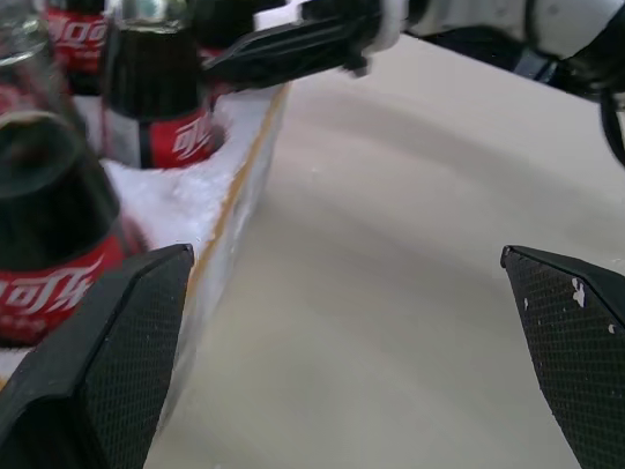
### I need the depth offset of the spot at pixel (225, 144) relative to the spot at pixel (610, 370), please. A rough figure will do. Tell me briefly.
6in farther.

### What depth does the camera see the spot at pixel (192, 68) at? A rough figure will do. Tell me briefly.
8in or so.

### In this picture, how far from the camera is the spot at pixel (136, 309)? A rough figure will do. Tell me briefly.
The camera is 3in from the spot at pixel (136, 309).

